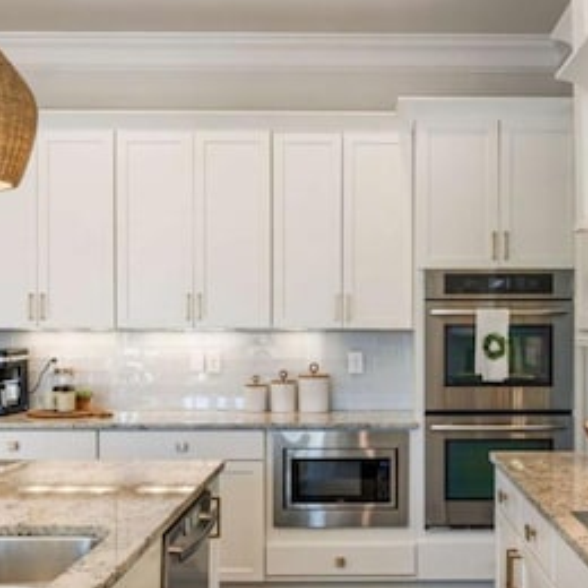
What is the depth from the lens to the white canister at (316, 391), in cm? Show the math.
Opposite edges: (314, 361), (314, 414)
Real span across the line of sight ≈ 28.6 cm
Apparent span = 414 - 361 = 53 px
Focal length ≈ 830 px
Distance from the camera = focal length · real span / apparent span = 830 · 28.6 / 53 = 447.9 cm
